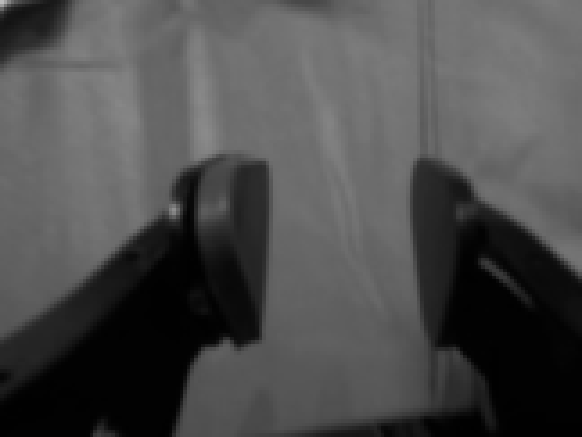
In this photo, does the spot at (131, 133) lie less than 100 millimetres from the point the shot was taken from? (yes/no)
No
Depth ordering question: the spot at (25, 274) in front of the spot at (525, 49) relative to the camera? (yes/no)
Yes
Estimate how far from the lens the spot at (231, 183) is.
92 millimetres
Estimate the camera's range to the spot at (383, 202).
227 millimetres
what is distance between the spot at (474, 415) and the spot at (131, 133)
223 millimetres
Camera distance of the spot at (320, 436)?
212 millimetres
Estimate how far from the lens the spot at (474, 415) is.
220 millimetres
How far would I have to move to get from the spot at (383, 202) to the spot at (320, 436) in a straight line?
119 millimetres
